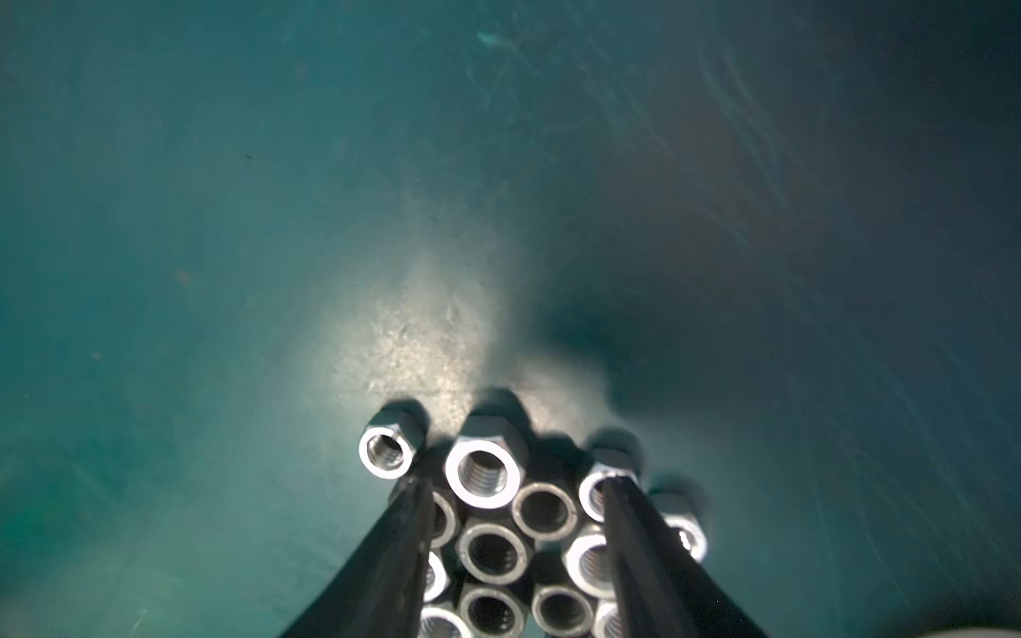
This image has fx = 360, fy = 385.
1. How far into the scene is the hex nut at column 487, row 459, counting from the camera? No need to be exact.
5 in.
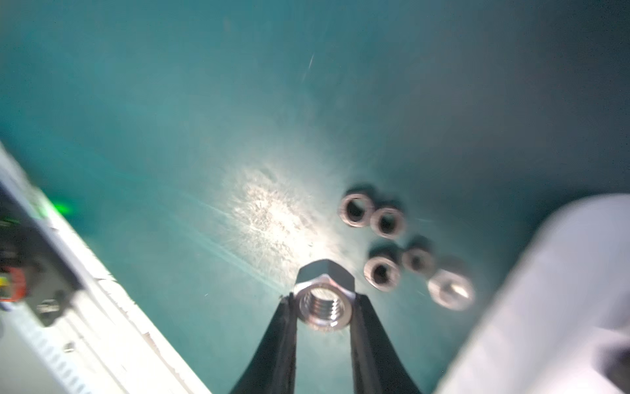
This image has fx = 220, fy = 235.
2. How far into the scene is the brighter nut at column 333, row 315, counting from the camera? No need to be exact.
4 in.
